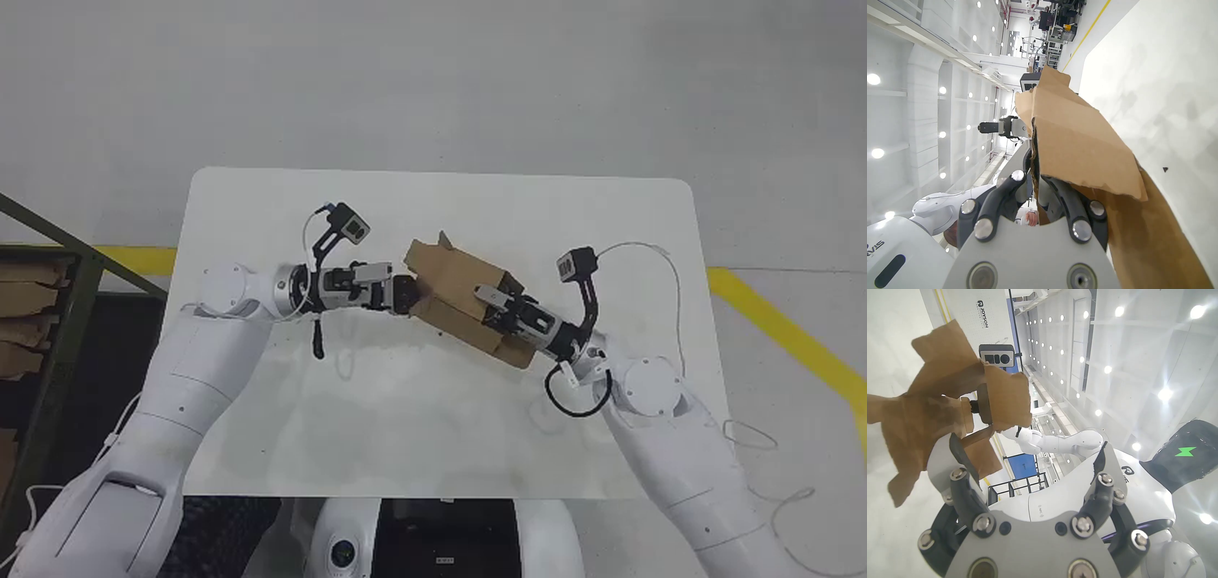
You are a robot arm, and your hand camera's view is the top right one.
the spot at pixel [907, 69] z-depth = 3.08 metres.
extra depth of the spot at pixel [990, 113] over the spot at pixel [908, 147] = 3.10 metres.
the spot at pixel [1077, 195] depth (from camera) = 0.07 metres.
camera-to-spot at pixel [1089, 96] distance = 0.47 metres.
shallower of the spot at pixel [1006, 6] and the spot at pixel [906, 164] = The spot at pixel [906, 164].
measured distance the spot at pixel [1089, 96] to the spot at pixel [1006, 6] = 7.35 metres.
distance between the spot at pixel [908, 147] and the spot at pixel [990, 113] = 3.67 metres.
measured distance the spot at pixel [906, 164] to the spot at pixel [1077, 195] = 5.23 metres.
